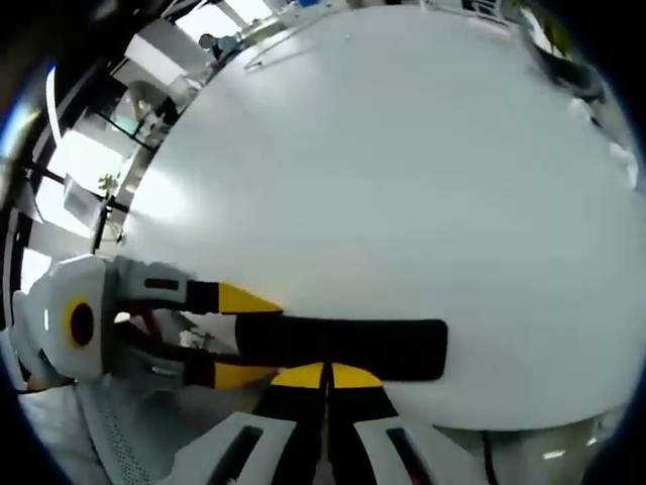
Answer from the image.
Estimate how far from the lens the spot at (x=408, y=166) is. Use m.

0.148 meters

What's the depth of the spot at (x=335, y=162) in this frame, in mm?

177 millimeters

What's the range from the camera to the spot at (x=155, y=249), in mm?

296 millimeters

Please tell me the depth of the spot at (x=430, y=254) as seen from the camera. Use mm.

127 millimeters

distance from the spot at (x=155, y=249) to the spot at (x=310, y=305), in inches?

13.0 inches

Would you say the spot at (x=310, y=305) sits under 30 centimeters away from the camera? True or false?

true

